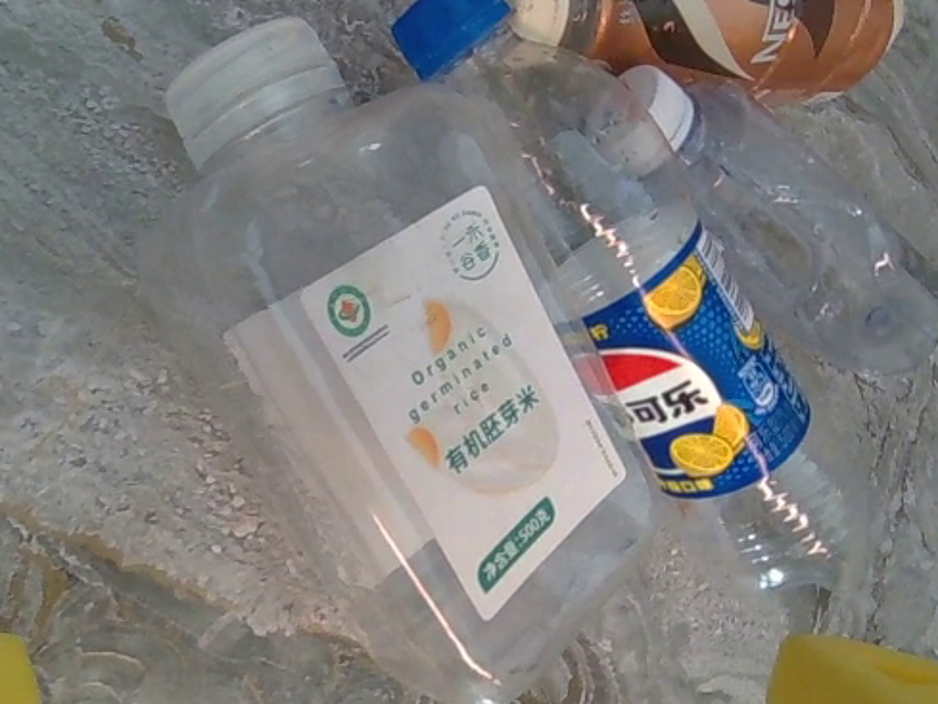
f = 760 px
Operator: If this image were mirrored top-to-bottom, would the blue cap at (x=459, y=14) then be to the left or right of the brown coffee bottle at (x=795, y=18)?
Robot: left
Operator: To tow the blue cap at (x=459, y=14) over to the brown coffee bottle at (x=795, y=18), which way should the robot drag it, right or left?
Robot: right
